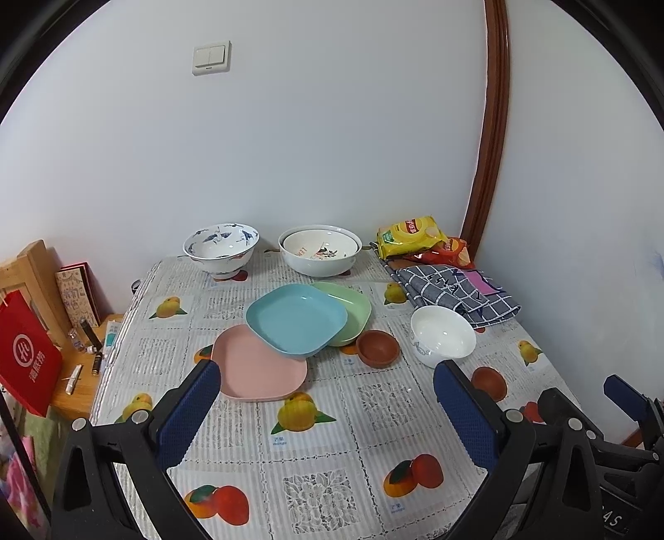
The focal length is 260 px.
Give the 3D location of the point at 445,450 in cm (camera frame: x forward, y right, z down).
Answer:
(27.4, 16.3, 22.3)

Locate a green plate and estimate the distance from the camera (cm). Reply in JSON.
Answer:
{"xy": [353, 303], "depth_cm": 50.3}

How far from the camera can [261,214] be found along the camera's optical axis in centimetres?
63.2

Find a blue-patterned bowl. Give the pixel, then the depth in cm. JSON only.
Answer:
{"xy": [221, 248], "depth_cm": 60.8}

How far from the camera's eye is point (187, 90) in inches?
15.58

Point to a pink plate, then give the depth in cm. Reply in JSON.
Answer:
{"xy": [262, 371], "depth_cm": 36.6}

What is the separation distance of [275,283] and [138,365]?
0.337 metres

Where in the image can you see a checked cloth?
[452, 291]

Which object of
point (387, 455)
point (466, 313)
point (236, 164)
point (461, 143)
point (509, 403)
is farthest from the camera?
point (461, 143)

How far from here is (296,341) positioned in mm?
383

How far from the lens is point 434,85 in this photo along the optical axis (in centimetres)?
49.6

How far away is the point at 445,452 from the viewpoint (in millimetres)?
271

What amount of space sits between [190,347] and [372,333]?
1.030 ft

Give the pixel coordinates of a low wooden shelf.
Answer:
(75, 395)

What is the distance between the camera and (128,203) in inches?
19.92

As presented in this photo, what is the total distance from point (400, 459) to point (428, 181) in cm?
70.9

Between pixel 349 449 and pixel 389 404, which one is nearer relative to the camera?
pixel 349 449

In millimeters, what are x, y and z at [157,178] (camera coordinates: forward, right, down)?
(501, -434, -283)

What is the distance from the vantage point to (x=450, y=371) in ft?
0.312

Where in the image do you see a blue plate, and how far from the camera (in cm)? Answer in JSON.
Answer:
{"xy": [296, 318], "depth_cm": 41.8}

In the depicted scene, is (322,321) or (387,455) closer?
(387,455)

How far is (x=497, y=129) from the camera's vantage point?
1.790 feet

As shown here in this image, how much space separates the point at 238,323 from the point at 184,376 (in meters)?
0.142
